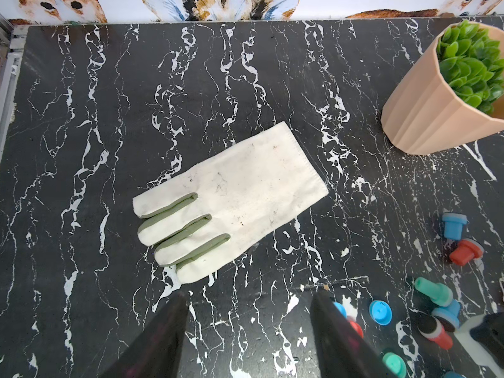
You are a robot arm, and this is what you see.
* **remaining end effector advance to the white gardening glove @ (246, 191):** 8 inches
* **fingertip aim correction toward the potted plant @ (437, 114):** 9 inches to the right; 2 inches up
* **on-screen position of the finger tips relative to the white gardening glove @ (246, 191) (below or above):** below
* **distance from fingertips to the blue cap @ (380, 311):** 11 inches
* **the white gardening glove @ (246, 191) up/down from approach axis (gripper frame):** 2 inches down
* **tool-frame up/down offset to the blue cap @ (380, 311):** 7 inches down
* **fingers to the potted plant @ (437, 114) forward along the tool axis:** 8 inches
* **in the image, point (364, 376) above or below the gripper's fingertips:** below
